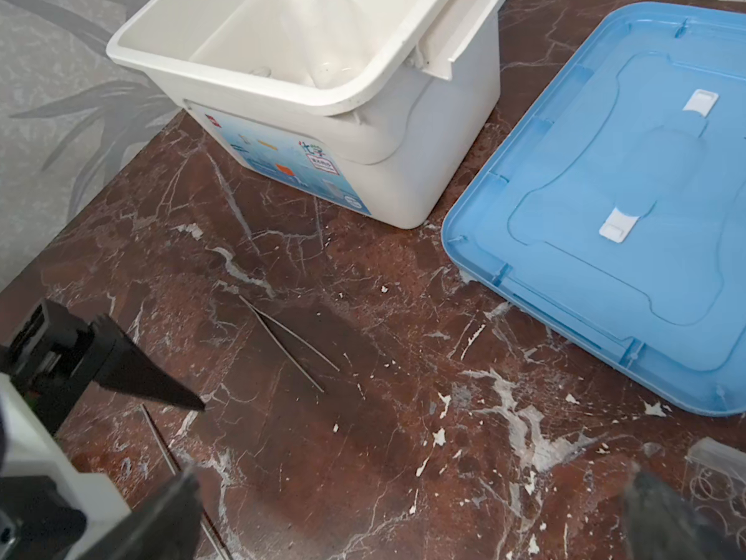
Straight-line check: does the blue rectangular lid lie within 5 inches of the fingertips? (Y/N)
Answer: N
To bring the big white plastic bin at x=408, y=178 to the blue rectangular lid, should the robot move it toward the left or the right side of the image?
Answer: right
